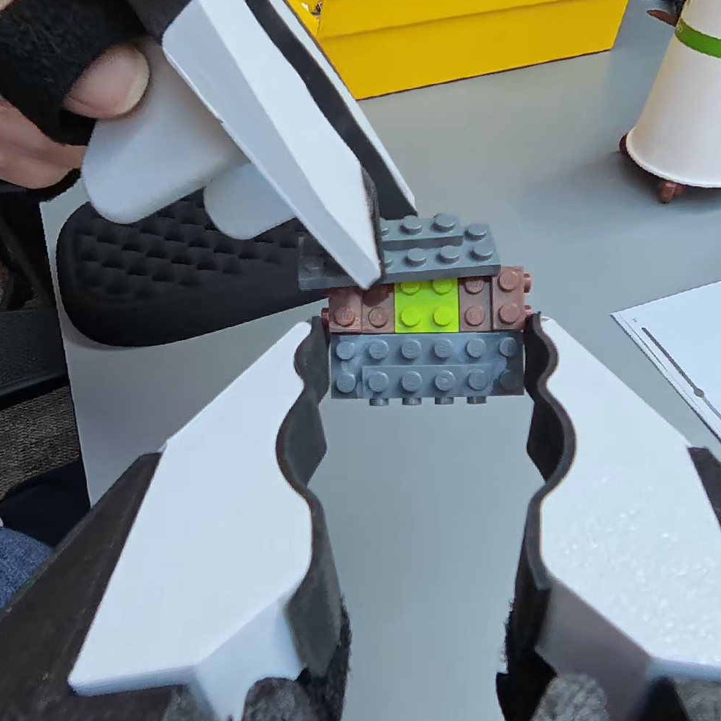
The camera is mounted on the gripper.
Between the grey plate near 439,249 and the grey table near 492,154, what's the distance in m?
~0.30 metres
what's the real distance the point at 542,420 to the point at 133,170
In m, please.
~0.11 metres
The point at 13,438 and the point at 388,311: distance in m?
~1.25 metres
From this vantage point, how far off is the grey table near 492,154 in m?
~0.41 metres
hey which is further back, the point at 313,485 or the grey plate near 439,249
the point at 313,485
